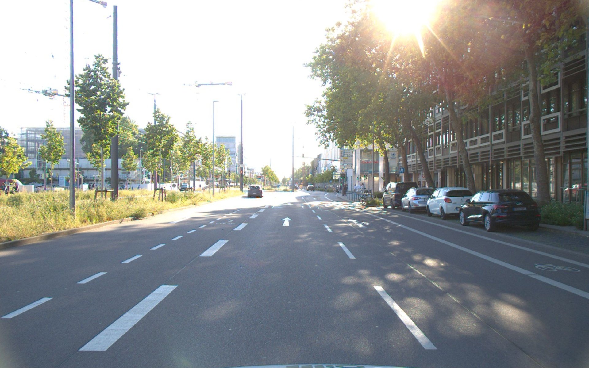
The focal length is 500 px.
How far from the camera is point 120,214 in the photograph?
60.0ft

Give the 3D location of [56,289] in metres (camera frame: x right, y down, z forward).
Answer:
(-3.33, 1.43, 6.80)

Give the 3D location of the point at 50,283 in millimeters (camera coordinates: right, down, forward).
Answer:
(-3642, 1431, 7256)

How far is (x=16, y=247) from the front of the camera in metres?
11.0

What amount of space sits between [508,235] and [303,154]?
5931cm

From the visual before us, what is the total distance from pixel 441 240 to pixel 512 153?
1059 inches

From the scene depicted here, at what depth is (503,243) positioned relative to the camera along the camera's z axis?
13780 millimetres

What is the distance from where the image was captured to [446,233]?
54.4ft

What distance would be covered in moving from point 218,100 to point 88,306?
40563 millimetres

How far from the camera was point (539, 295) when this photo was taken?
713 centimetres

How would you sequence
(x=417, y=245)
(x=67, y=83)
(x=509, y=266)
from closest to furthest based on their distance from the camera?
1. (x=509, y=266)
2. (x=417, y=245)
3. (x=67, y=83)

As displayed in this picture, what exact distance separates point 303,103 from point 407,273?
45.2 metres

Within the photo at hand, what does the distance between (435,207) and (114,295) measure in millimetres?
20706

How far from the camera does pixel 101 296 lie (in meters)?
6.50

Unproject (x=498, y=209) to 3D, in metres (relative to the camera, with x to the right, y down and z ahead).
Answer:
(6.95, 0.94, 17.25)

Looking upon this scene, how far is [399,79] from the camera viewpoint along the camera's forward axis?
93.2 feet

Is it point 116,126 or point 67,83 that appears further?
point 116,126

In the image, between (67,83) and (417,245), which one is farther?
(67,83)

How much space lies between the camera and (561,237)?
1509cm

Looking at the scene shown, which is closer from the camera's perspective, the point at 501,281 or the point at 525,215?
the point at 501,281

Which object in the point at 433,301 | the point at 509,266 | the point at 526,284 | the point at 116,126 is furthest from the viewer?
the point at 116,126

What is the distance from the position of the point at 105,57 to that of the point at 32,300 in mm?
16074

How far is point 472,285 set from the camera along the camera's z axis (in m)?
7.81
